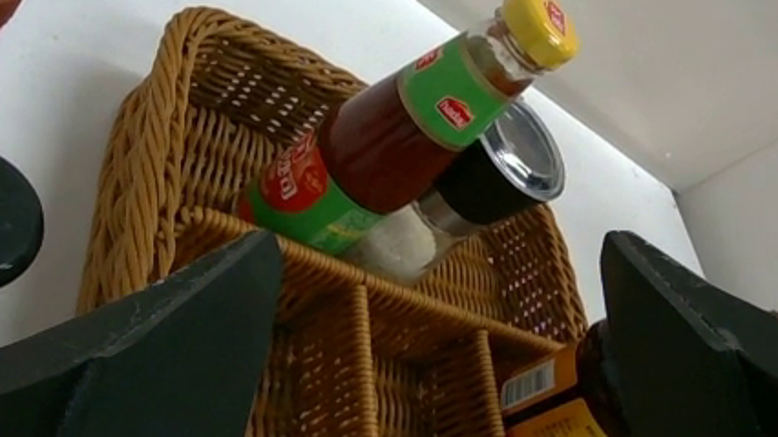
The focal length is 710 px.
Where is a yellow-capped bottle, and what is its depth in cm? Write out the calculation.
Location: (373, 158)
Edges: (380, 81), (441, 170)
Span in the image = sqrt((441 - 380)**2 + (170 - 81)**2) = 108 px
True span ~ 4.4 cm
Distance = focal length * true span / span in the image = 710 * 4.4 / 108 = 28.9 cm
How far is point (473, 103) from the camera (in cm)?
27.3
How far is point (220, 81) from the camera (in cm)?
36.2
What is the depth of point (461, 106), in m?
0.274
